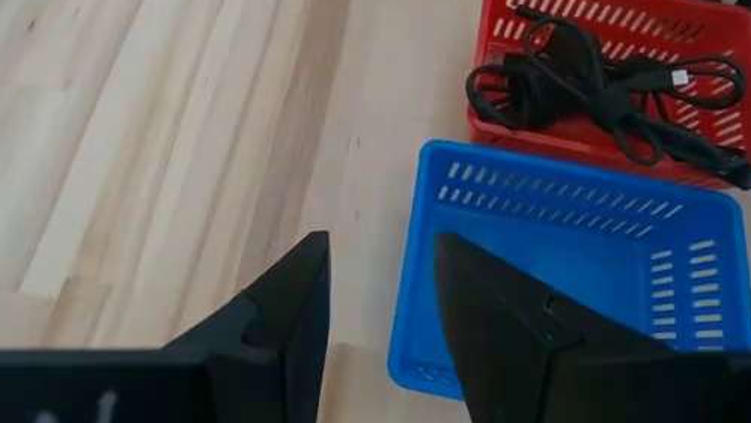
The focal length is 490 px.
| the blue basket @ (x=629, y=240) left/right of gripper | right |
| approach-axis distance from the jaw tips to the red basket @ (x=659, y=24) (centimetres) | 20.2 |
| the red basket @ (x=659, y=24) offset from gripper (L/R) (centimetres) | 17.8 to the right |
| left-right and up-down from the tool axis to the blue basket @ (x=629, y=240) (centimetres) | 15.3 to the right, 7.5 down |
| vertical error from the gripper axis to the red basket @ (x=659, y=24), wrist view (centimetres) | 4.0 up |
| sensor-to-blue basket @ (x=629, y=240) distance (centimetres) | 27.4 |
